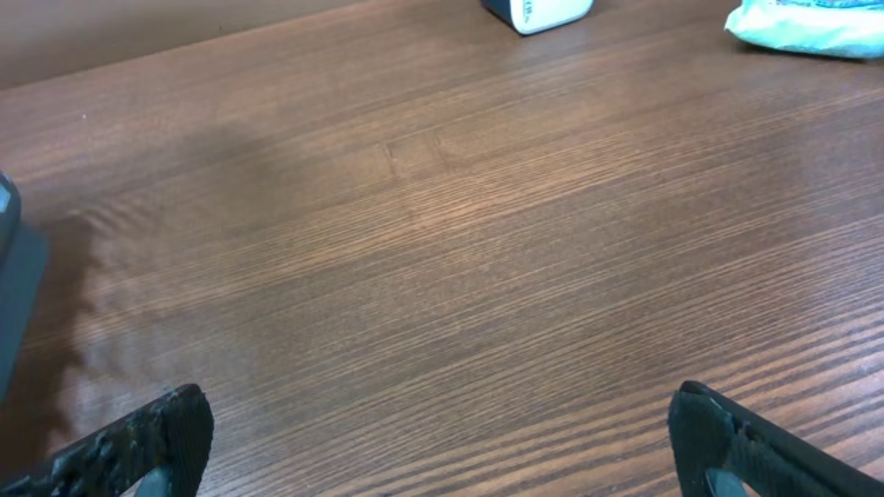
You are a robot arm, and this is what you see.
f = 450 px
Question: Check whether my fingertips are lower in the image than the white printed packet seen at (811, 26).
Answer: Yes.

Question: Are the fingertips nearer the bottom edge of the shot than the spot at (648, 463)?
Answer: No.

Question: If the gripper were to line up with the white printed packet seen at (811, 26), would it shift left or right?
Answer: From what I can see, right.

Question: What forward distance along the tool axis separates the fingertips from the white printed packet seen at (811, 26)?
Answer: 30.1 cm from the fingertips.

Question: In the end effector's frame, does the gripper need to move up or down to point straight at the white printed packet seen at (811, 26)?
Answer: It's up.

